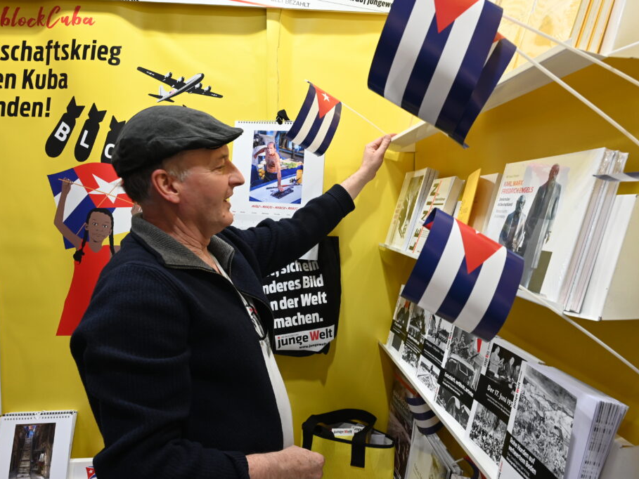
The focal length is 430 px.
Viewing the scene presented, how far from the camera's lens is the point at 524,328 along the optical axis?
141 cm

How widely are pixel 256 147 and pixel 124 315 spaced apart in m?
1.36

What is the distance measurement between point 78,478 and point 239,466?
5.52ft

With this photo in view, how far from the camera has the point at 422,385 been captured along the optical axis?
1684mm

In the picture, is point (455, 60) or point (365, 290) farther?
point (365, 290)

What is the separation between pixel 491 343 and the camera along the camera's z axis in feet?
4.35

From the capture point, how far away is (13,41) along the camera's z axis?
6.65 feet

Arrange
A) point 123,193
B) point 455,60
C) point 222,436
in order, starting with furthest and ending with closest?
point 123,193
point 222,436
point 455,60

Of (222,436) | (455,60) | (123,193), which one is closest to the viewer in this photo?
(455,60)

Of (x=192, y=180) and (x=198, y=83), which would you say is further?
(x=198, y=83)

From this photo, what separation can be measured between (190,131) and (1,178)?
1.57m

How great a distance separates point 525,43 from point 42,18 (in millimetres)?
2108

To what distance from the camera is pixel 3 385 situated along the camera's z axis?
212 cm

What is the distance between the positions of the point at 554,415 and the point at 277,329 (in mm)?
1354

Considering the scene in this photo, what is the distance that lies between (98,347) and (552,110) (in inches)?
52.8

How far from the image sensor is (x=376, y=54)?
0.87 metres

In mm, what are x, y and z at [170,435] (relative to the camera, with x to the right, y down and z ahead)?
(-321, 421, 927)

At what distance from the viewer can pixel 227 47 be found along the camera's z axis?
2109mm

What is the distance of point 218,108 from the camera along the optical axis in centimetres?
212

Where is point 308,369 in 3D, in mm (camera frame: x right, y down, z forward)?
(-56, 679, 2269)

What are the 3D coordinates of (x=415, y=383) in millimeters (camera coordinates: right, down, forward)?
(375, 565, 1713)

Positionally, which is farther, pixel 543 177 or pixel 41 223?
pixel 41 223

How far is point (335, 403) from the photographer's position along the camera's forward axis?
2293mm
